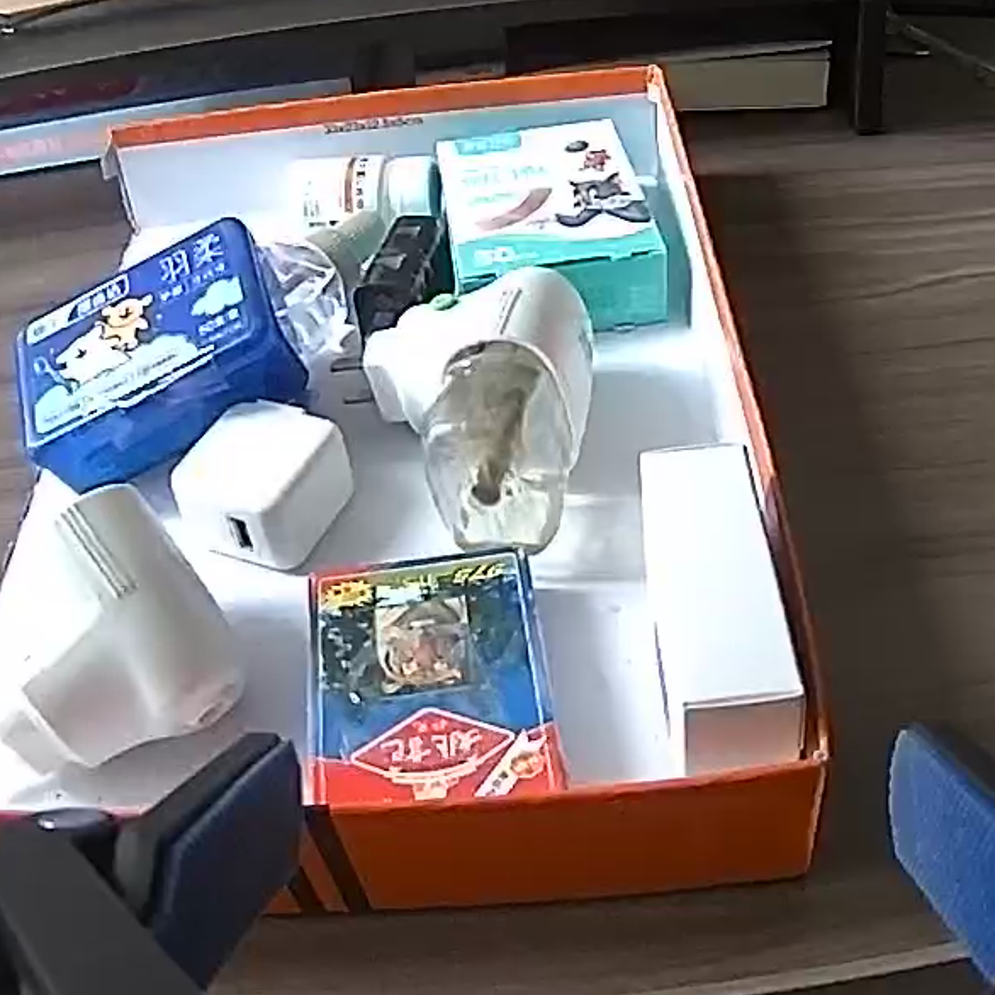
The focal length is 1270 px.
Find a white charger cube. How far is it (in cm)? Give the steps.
Location: (260, 494)
Opposite edges: (215, 551), (310, 414)
Apparent span = sqrt((310 - 215)^2 + (551 - 414)^2) = 167 px
True span ≈ 4.9 cm
Depth = focal length * true span / apparent span = 1270 * 4.9 / 167 = 37.3 cm
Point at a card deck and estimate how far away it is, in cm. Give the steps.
Location: (433, 674)
Opposite edges: (310, 697), (544, 669)
Apparent span = sqrt((544 - 310)^2 + (697 - 669)^2) = 236 px
True span ≈ 5.8 cm
Depth = focal length * true span / apparent span = 1270 * 5.8 / 236 = 31.2 cm
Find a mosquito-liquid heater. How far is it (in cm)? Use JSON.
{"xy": [494, 386], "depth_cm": 34.8}
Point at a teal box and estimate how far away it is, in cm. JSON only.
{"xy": [571, 224], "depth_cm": 43.0}
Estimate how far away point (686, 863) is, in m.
0.266
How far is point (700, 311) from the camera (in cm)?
40.7
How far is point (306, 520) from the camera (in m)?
0.356
